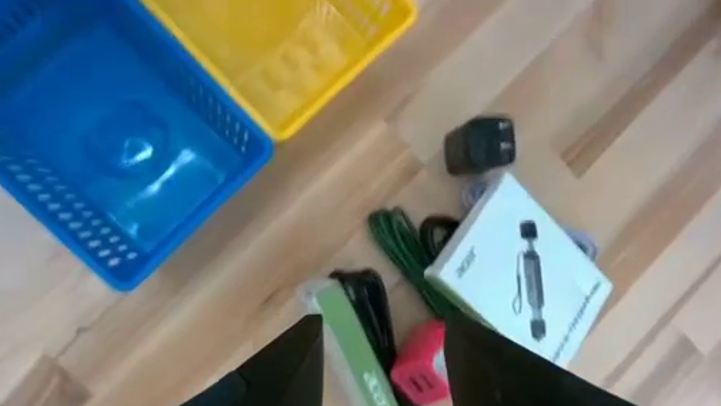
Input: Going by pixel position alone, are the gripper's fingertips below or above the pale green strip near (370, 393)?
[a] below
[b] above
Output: b
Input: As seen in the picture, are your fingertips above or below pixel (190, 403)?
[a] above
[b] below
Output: a
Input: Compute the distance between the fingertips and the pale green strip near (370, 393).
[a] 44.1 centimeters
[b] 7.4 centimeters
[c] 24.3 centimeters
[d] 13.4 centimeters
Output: d
